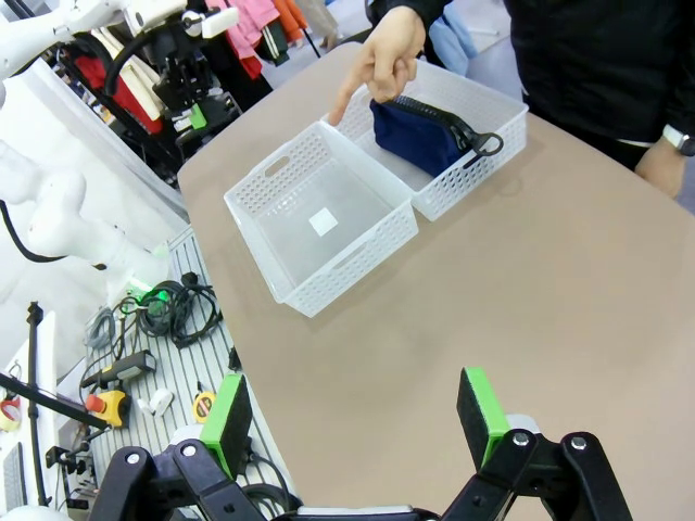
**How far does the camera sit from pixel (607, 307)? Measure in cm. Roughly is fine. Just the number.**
37

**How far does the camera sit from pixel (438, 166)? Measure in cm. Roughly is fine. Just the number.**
55

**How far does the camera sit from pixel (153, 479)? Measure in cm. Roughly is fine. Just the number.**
9

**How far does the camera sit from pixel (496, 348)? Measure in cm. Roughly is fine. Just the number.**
41

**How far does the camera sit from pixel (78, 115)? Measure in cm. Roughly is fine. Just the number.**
141

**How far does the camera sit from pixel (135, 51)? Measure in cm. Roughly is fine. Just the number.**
44

